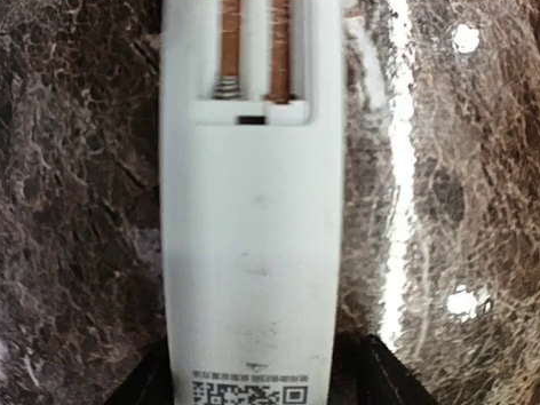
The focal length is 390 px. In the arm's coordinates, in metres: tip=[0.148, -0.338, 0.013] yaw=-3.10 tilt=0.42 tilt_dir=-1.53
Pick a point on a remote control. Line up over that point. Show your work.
Remote control: pixel (252, 217)
Spot straight below the gripper: (268, 358)
Error right in the picture ≈ -0.003 m
Error up in the picture ≈ 0.041 m
Picture right, in the arm's axes = (cos(yaw), sin(yaw)) = (cos(-3.10), sin(-3.10)) = (-0.999, -0.042)
Picture up, in the arm's axes = (-sin(yaw), cos(yaw)) = (0.042, -0.999)
Move = error right * picture right + error up * picture up = -0.003 * (-0.999, -0.042) + 0.041 * (0.042, -0.999) = (0.005, -0.041) m
Goal = tip + move = (0.148, -0.338) + (0.005, -0.041) = (0.153, -0.379) m
Distance to move = sqrt(0.005^2 + (-0.041)^2) = 0.041 m
Lined up to begin with (within 0.02 m)? 0.041 >= 0.02, so no
